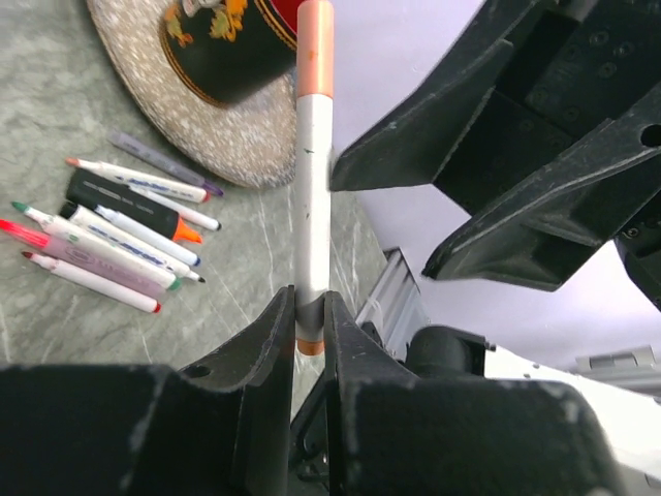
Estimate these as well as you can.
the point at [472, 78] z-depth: 0.15 metres
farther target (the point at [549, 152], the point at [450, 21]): The point at [450, 21]
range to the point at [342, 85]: 0.60 metres
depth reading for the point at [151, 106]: 0.31 metres
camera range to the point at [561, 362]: 0.67 metres
